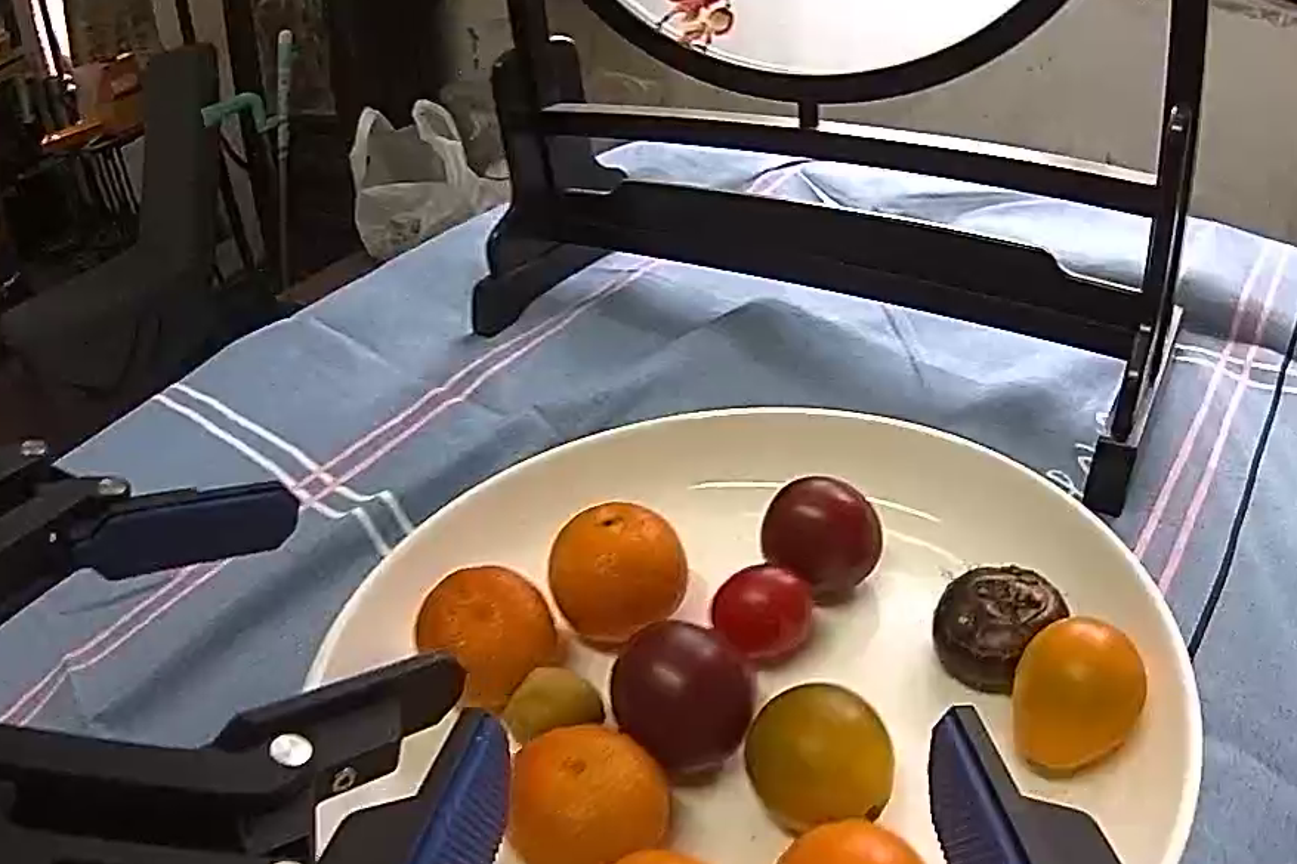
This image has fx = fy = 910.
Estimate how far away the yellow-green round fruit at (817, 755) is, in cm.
23.2
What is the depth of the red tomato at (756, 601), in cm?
26.5
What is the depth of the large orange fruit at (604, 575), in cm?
28.4
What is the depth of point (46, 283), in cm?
277.0
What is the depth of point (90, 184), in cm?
284.1
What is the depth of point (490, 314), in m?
0.487
